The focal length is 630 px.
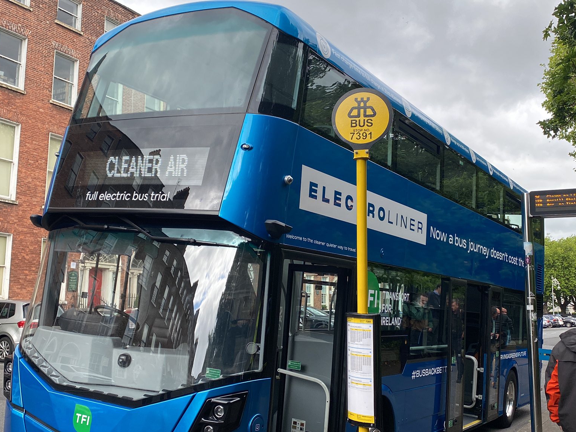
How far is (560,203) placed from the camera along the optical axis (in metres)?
8.07

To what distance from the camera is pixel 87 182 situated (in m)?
5.15

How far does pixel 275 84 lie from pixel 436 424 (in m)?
4.74

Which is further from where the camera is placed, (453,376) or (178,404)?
(453,376)

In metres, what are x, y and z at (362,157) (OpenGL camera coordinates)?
(0.53, 0.41, -4.47)

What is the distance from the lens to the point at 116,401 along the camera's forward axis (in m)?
4.30

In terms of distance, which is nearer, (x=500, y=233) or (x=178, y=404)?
(x=178, y=404)

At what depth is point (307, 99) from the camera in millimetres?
5496

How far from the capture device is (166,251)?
4.66 m

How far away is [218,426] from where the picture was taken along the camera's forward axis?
4189 mm

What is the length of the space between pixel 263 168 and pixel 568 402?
2.71 meters

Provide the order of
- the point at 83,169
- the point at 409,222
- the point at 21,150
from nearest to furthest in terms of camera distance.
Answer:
the point at 83,169, the point at 409,222, the point at 21,150

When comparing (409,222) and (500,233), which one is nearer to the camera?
(409,222)

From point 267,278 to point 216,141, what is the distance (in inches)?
43.8

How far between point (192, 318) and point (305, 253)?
1.18 m

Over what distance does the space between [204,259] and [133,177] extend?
945 millimetres

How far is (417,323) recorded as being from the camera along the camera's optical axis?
7152mm

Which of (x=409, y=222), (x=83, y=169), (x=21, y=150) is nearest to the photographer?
(x=83, y=169)

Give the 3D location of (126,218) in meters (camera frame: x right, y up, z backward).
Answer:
(-1.25, -0.02, -4.88)

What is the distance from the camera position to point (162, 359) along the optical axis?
172 inches

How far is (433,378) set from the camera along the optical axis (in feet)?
24.5

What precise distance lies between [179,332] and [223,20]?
2.73m

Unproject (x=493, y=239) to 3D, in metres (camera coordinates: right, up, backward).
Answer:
(3.25, -0.37, -9.95)
